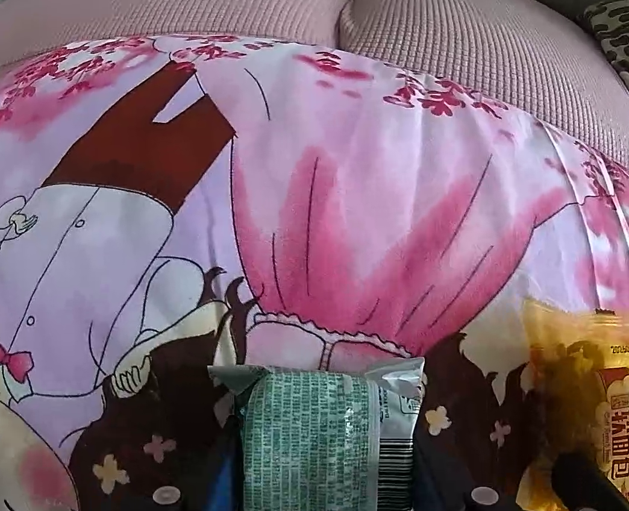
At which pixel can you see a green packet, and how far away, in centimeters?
[317, 460], 8.6 centimeters

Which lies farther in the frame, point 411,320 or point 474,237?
point 474,237

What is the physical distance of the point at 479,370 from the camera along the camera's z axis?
0.130 meters

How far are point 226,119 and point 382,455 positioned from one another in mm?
162

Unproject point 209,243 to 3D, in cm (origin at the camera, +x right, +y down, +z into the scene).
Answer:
(-3.9, -0.5, 13.7)

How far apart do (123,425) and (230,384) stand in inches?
1.67

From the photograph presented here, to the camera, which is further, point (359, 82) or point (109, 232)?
point (359, 82)

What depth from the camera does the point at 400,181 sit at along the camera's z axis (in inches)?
6.79

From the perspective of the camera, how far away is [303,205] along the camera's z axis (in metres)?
0.154

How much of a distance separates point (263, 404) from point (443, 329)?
0.261 feet

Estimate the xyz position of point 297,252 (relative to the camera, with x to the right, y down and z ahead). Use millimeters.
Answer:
(-7, -1, 143)

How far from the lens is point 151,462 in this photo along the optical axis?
0.326 feet

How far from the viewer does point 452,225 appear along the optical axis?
16.4 centimetres

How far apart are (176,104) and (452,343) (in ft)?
0.581

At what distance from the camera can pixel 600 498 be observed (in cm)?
7.2

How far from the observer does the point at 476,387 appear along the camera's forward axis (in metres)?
0.126

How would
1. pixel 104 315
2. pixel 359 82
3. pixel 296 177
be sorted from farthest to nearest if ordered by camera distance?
pixel 359 82 > pixel 296 177 > pixel 104 315

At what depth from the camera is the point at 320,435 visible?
0.290ft
